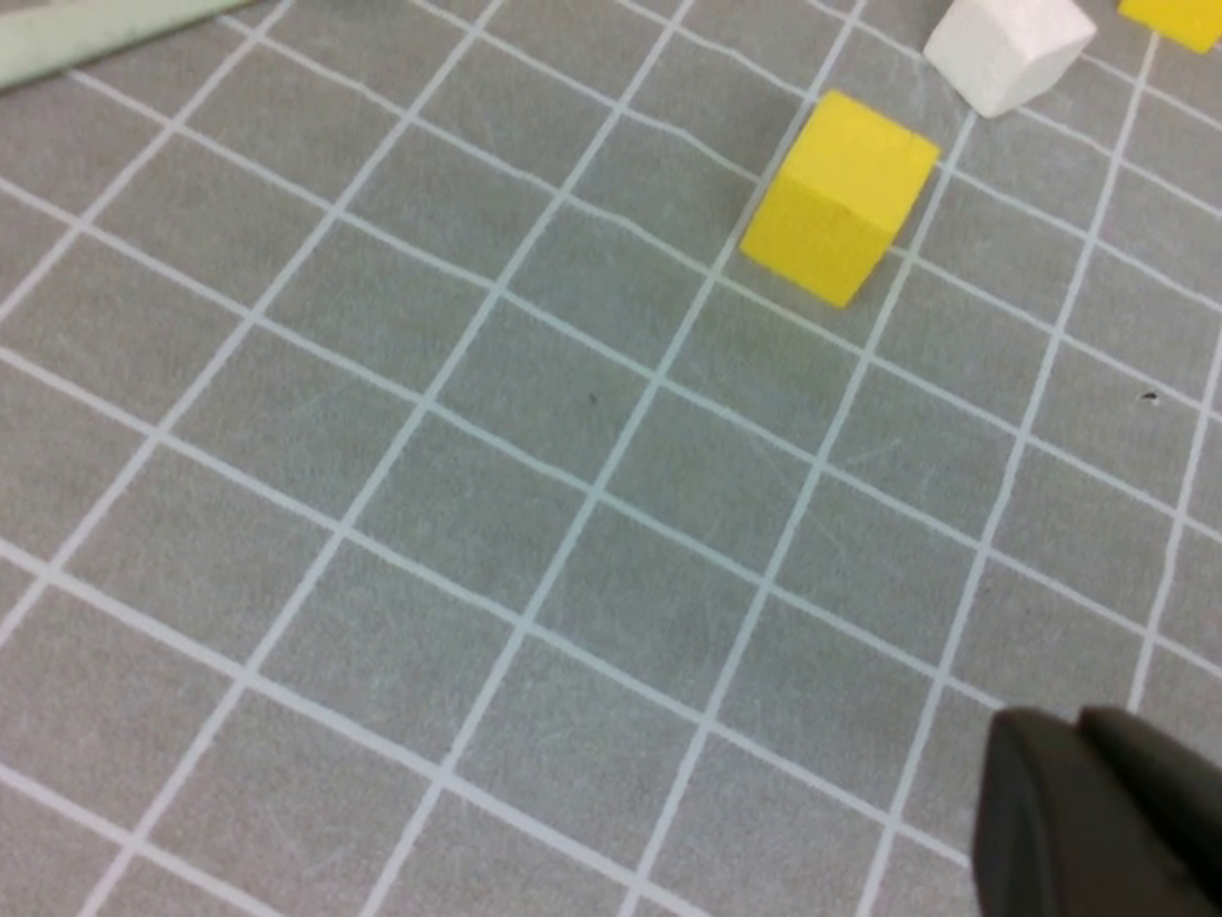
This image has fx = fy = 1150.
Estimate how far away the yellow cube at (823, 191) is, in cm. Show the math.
Physical size ~ 3.5 cm
Edges: (782, 168), (897, 232)
Size in pixels = sqrt((897 - 782)**2 + (232 - 168)**2) = 132 px
Distance from the camera = focal length * physical size / size in pixels = 1150 * 3.5 / 132 = 30.5 cm
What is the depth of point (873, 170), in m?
0.31
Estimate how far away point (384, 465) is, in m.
0.28
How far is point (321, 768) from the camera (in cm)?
25.2
